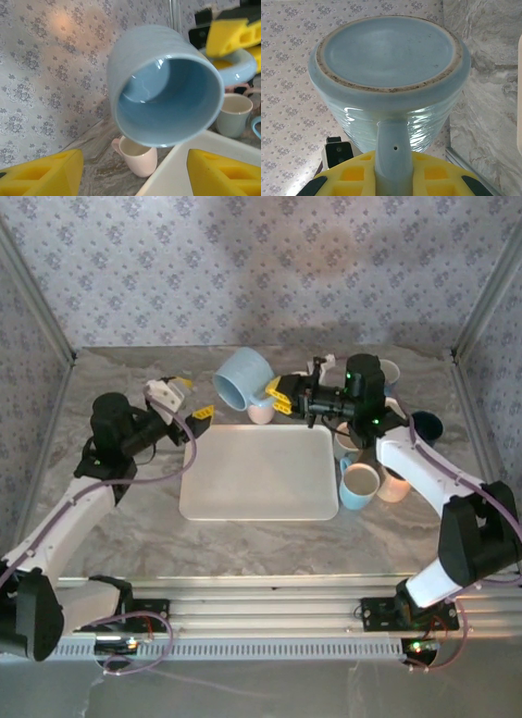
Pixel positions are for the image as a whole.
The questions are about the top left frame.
Question: Would the small pink mug @ (137, 157) remain out ahead of the end effector after it moves 400 mm forward?
Answer: nope

Question: what sideways move puts the gripper in line with the small pink mug @ (137, 157)?
Answer: About 5 mm right.

